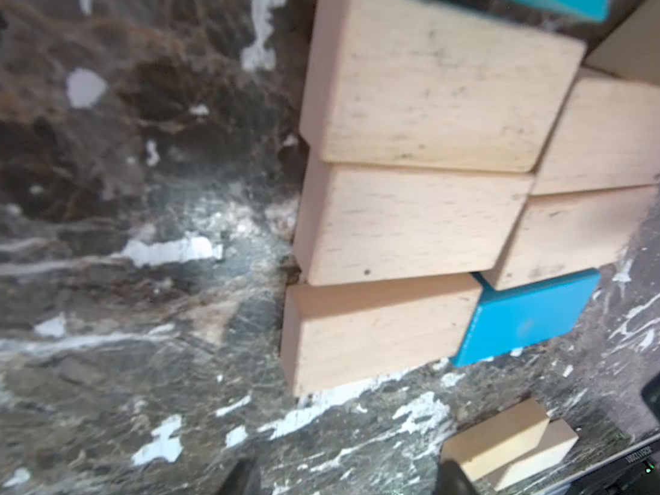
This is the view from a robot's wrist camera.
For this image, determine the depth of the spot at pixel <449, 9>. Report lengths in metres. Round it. approx. 0.07 metres
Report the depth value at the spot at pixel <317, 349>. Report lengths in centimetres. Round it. approx. 11 centimetres
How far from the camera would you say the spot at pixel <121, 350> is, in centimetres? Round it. approx. 10 centimetres
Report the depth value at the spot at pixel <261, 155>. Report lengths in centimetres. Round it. approx. 9 centimetres
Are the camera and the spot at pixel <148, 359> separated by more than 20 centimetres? no
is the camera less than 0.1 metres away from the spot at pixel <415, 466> no
